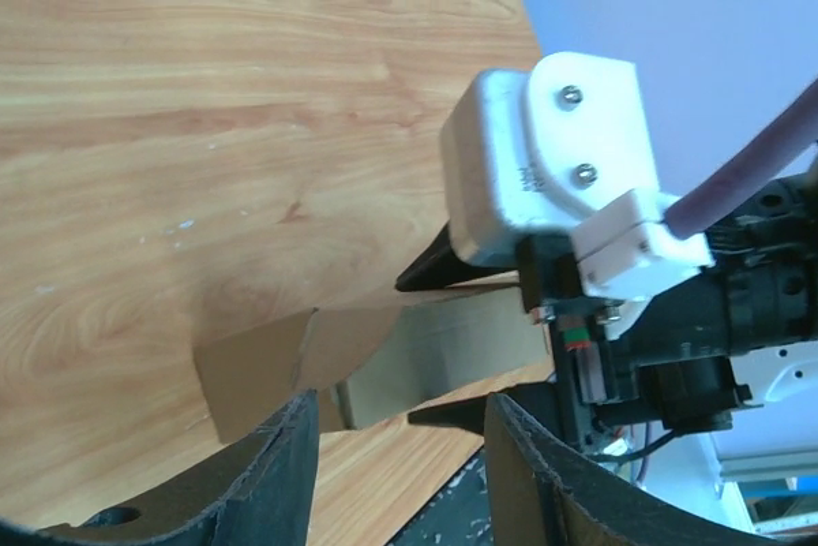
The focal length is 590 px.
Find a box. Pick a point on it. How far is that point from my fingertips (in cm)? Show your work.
Where the fingertips would meet: pixel (400, 402), depth ≈ 14.9 cm
Box: pixel (393, 348), depth ≈ 23.8 cm
Ahead = object depth − fingertip depth = 23.8 − 14.9 = 8.9 cm
Right of the fingertips ≈ -0.4 cm
Down from the fingertips ≈ -1.1 cm
Total distance = √(ahead² + right² + down²) = √(8.9² + (-0.4)² + (-1.1)²) = 9.0 cm
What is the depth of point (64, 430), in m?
0.240
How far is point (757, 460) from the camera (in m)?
0.817
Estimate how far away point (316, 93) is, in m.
0.406
